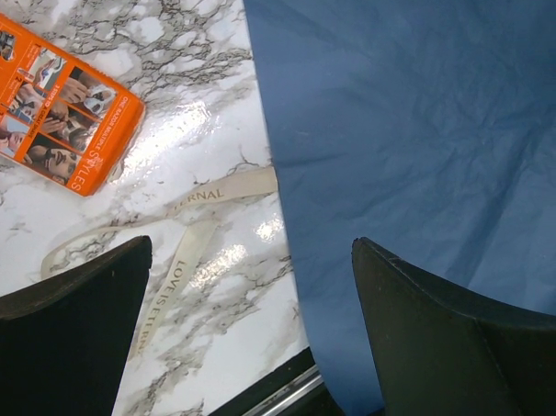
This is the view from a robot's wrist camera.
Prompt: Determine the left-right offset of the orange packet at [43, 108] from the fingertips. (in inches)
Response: left: 7.0 inches

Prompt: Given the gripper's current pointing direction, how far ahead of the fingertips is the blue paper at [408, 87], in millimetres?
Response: 245 millimetres

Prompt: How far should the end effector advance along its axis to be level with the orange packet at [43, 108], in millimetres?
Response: 169 millimetres

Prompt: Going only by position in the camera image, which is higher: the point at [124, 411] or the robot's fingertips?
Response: the robot's fingertips

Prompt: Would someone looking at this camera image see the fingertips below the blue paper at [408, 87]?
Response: yes

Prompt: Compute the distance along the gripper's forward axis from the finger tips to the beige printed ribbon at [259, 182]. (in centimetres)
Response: 16.2 centimetres

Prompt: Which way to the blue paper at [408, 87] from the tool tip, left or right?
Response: right

